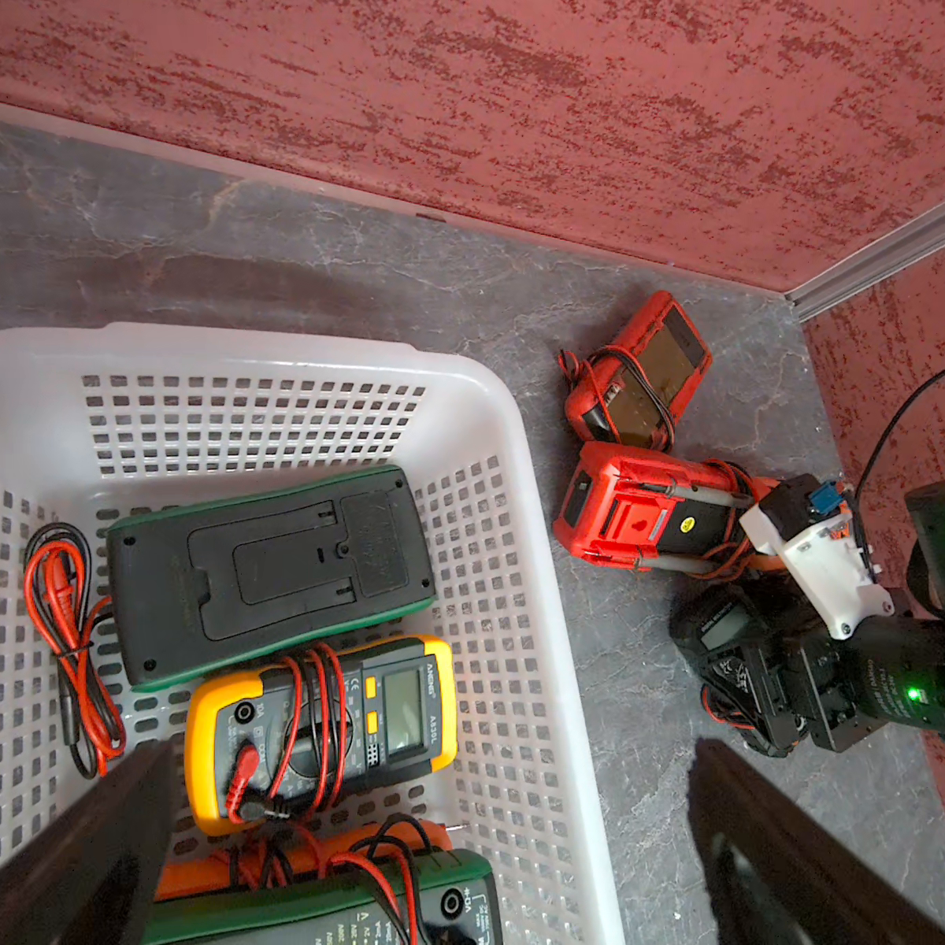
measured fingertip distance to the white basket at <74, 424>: 229 mm.
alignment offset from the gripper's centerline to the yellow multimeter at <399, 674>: 16 mm left; 138 mm down.
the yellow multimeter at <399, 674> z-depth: 292 mm.
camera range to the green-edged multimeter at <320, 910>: 212 mm.
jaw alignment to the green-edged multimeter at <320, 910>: 43 mm left; 155 mm down.
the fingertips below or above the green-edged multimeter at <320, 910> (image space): Above.
